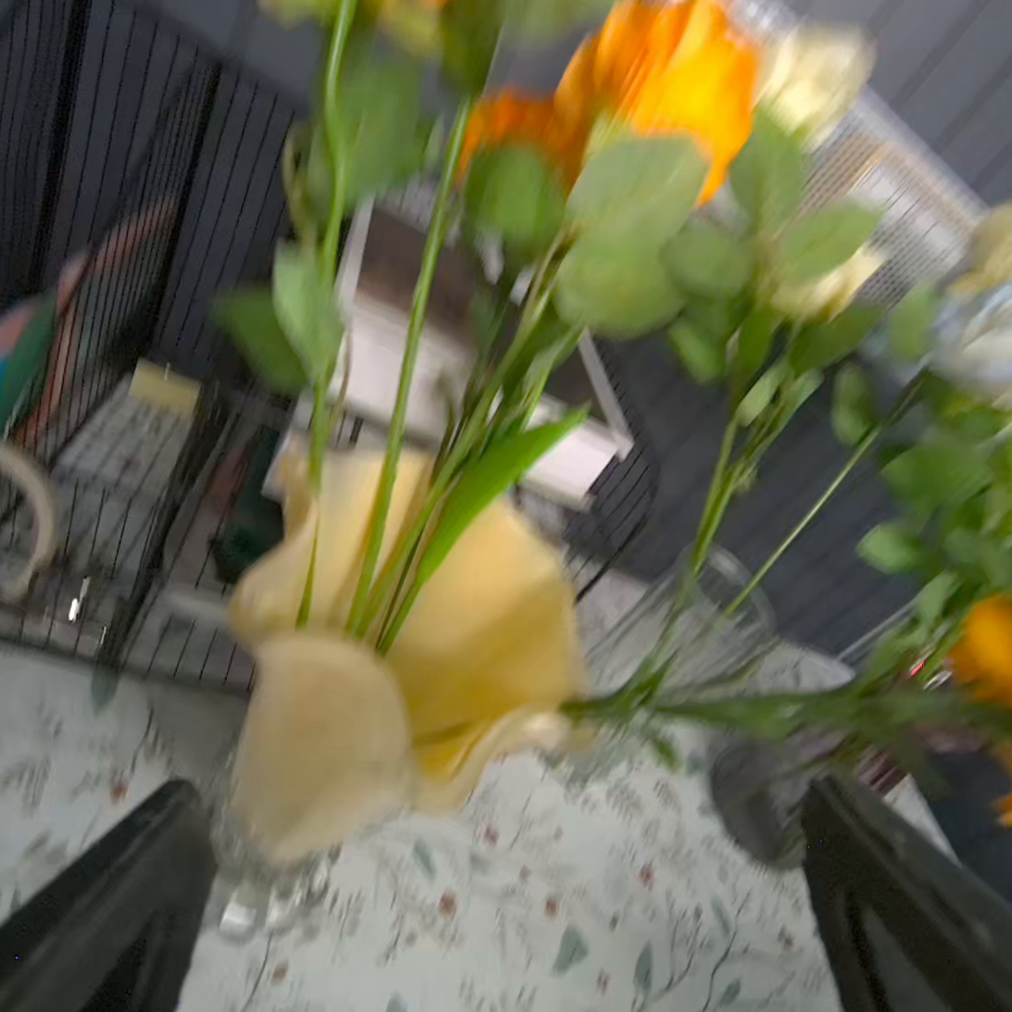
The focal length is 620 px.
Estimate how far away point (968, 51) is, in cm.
46.1
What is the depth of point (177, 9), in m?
0.44
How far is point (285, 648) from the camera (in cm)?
19.1
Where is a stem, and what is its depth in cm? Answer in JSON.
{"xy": [461, 118], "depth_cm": 23.0}
